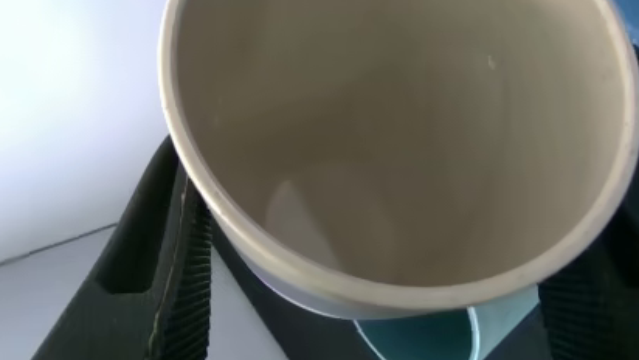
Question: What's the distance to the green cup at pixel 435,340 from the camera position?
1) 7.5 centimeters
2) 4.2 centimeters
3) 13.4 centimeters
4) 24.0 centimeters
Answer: 4) 24.0 centimeters

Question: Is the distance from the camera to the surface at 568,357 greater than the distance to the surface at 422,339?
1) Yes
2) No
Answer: 2) No

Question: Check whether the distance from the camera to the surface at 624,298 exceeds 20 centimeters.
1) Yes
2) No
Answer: 2) No

